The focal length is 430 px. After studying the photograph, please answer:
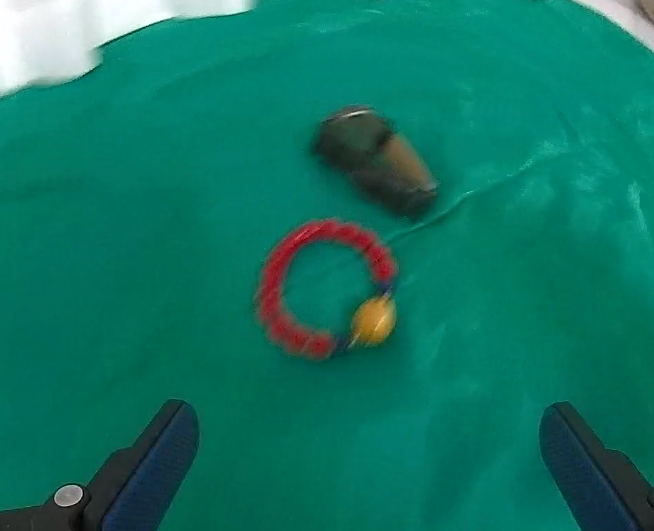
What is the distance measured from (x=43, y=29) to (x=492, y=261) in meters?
0.452

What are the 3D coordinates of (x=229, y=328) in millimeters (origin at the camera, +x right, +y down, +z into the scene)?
(-45, 29, 193)

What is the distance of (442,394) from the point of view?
0.562ft

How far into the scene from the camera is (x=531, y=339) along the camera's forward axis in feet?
0.601

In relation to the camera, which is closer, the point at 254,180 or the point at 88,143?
the point at 254,180

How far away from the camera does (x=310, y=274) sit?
0.209m

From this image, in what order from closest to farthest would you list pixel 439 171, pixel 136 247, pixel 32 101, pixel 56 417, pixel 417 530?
1. pixel 417 530
2. pixel 56 417
3. pixel 136 247
4. pixel 439 171
5. pixel 32 101

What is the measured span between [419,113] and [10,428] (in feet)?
1.038

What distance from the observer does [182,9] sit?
39.5 cm

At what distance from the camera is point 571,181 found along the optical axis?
0.243 meters

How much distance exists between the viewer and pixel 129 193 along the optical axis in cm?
24.6

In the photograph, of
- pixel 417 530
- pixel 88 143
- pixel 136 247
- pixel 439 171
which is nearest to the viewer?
pixel 417 530

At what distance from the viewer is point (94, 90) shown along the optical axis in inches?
12.81

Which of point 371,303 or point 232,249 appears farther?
point 232,249

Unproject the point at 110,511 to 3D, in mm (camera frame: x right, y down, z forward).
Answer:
(-41, 44, 62)

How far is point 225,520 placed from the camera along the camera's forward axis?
0.144 m

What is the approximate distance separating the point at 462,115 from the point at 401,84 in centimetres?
5.6

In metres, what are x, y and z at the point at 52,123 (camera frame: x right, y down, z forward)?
(-0.243, -0.126, 0.303)

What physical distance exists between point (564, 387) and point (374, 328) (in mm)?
93

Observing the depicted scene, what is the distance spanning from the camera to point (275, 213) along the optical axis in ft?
0.760

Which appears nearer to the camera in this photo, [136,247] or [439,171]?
[136,247]

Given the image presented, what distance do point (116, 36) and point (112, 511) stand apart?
1.601ft

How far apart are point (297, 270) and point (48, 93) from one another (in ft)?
1.132
